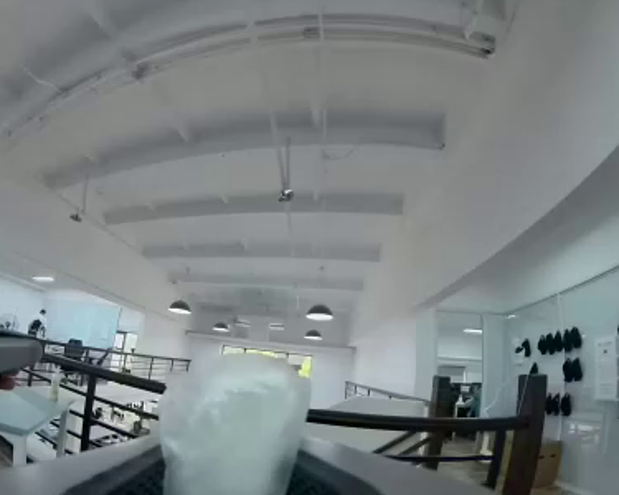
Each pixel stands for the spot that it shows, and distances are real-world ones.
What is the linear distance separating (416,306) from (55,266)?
6166 mm

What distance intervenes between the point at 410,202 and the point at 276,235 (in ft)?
8.069

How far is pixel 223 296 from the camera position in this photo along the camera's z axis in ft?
22.150

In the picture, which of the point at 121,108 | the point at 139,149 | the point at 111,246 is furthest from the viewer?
the point at 111,246

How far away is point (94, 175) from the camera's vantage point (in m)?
2.679

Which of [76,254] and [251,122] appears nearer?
[251,122]

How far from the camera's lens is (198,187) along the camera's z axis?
363.8 centimetres

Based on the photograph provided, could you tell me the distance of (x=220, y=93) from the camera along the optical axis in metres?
2.275

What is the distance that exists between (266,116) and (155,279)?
5.083m

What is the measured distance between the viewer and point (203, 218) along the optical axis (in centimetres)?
435.6

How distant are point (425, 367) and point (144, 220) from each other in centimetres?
527.7

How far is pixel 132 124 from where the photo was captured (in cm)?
235.9

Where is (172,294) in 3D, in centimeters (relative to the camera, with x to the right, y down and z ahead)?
(-373.4, 122.0, 608.1)

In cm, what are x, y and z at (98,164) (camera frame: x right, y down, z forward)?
(-280.4, -134.6, 269.1)

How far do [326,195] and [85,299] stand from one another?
671.4 centimetres

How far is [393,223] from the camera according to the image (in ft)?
14.790

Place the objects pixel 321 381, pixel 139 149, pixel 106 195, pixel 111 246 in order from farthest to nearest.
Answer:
1. pixel 321 381
2. pixel 111 246
3. pixel 106 195
4. pixel 139 149

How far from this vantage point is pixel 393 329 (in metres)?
4.555

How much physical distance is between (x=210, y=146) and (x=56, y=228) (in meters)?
3.603

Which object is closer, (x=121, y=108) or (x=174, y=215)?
(x=121, y=108)

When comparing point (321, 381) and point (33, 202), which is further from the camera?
point (321, 381)

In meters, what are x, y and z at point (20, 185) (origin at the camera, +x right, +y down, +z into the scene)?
(-4.557, -1.389, 2.432)

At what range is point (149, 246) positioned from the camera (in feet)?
17.057
